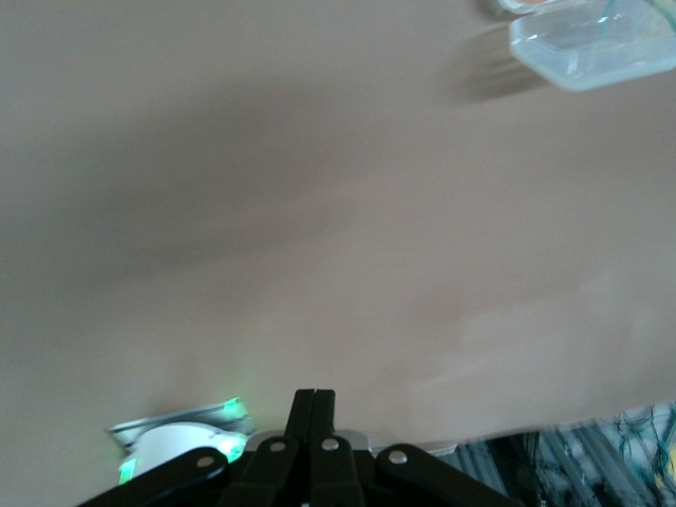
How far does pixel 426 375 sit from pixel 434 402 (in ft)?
0.236

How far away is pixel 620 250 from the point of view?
0.511 metres

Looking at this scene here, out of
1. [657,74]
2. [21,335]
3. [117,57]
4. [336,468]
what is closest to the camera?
[336,468]

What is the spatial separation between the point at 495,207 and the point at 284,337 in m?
0.302

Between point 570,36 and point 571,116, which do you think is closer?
point 570,36

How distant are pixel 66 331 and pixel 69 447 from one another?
0.790ft

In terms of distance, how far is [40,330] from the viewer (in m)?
0.483

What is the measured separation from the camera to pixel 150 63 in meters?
0.342

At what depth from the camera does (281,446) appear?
0.383ft

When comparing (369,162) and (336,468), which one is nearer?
(336,468)

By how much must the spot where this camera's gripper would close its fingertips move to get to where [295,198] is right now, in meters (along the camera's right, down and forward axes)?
(-0.037, -0.124, 0.260)

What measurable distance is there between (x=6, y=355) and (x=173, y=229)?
11.28 inches

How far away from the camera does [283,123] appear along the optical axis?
38.1 cm

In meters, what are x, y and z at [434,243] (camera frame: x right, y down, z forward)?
(0.108, -0.017, 0.474)

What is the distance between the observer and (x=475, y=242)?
479mm

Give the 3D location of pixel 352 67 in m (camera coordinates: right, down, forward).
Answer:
(0.010, -0.169, 0.360)

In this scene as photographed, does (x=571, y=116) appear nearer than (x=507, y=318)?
Yes

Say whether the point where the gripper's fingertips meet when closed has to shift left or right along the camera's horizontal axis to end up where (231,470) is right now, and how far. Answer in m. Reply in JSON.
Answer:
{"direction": "left", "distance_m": 0.020}

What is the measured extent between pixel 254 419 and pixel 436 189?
1.424 feet

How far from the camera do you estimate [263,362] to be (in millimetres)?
551

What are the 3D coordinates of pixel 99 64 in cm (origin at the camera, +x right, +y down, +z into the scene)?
(-20.2, -16.1, 33.9)

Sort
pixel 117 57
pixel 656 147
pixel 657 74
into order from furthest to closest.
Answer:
pixel 656 147 > pixel 657 74 > pixel 117 57

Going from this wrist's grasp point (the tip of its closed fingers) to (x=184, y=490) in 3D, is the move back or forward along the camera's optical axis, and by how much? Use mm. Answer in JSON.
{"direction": "back", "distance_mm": 66}

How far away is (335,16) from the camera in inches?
13.27

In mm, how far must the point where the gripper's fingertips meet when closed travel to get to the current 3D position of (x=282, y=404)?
472

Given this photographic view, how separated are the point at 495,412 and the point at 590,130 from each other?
466 millimetres

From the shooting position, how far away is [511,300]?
53.7 cm
